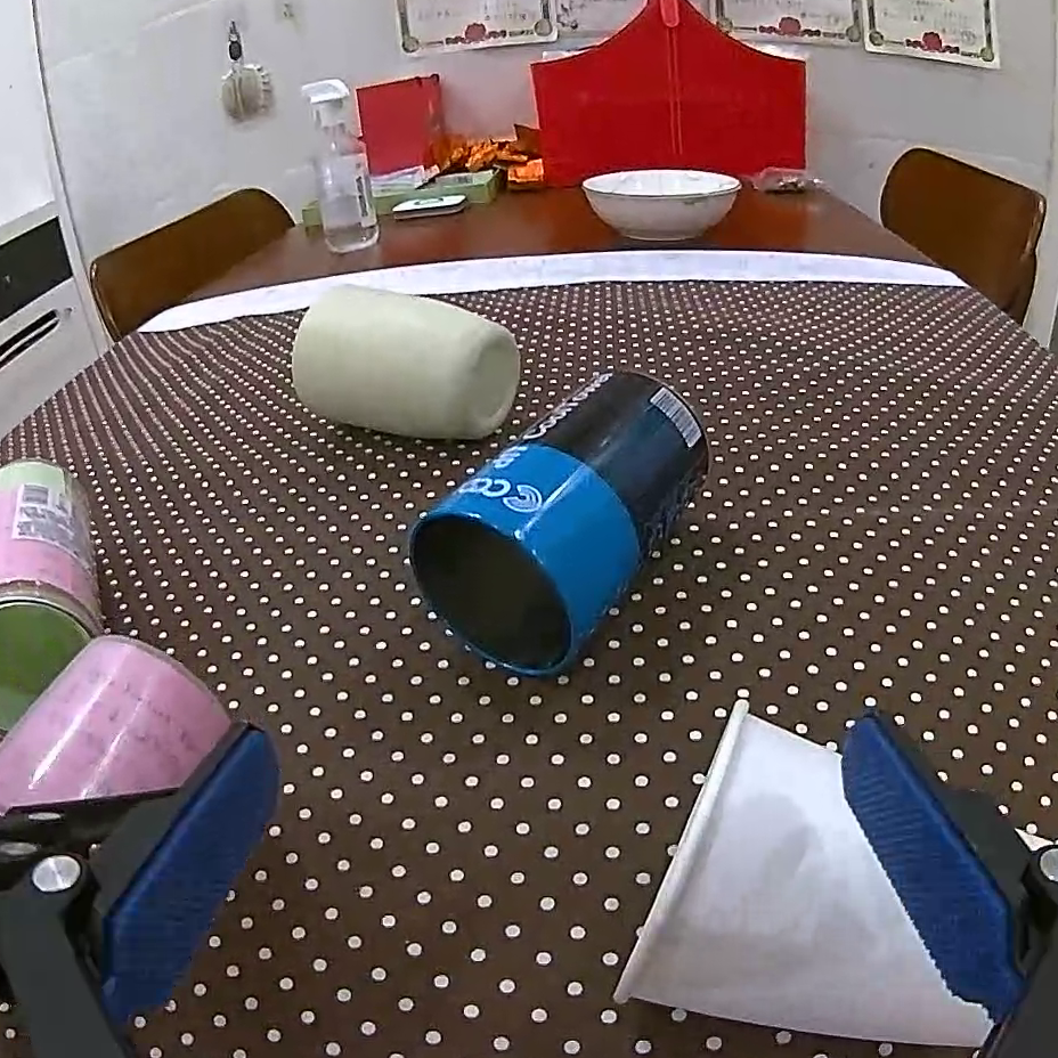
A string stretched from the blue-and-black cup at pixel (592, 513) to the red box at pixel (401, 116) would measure 1.042 metres.
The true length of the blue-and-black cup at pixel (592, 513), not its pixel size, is 0.120 metres.
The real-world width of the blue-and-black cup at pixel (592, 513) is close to 0.061 metres.
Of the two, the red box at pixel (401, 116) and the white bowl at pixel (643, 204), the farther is the red box.
